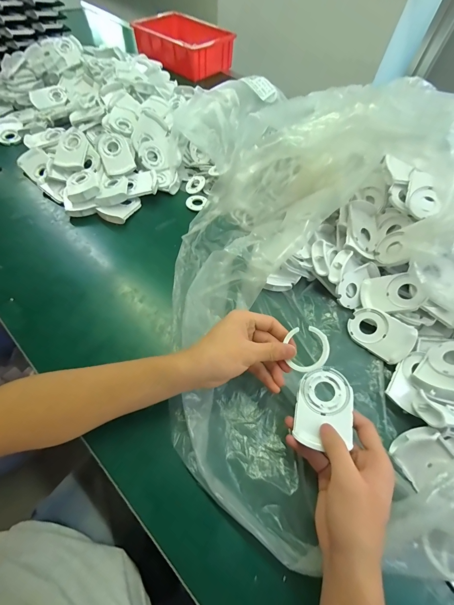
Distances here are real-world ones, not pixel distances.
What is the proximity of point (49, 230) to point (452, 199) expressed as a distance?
0.599m

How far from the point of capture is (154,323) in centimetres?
39.8

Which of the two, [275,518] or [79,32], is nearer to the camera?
[275,518]

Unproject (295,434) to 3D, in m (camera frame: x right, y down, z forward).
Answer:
(0.072, 0.139, 0.288)

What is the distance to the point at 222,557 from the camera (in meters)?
0.267

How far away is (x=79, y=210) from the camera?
503mm

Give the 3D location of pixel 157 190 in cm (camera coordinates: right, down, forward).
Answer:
(-13.8, -22.5, 54.6)

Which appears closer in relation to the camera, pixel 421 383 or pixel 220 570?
pixel 220 570

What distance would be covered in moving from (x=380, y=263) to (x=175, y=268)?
32.2 centimetres

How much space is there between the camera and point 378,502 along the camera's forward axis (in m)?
0.228

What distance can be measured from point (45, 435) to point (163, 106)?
674 millimetres

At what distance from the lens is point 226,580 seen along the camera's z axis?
0.259 m

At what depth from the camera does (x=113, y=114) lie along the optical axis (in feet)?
1.904

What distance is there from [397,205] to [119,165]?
505 millimetres

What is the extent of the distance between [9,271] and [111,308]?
17.8 cm

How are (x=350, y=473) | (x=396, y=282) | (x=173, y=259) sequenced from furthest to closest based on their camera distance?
(x=173, y=259)
(x=396, y=282)
(x=350, y=473)

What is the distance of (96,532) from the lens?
15.70 inches

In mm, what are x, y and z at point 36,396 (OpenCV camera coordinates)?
(-189, 93, 270)

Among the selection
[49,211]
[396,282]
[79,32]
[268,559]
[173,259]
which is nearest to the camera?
[268,559]

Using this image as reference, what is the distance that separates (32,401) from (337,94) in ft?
1.919

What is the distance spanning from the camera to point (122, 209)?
20.33 inches

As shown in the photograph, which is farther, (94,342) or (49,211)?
(49,211)

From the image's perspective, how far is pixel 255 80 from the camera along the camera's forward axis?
56.0 cm
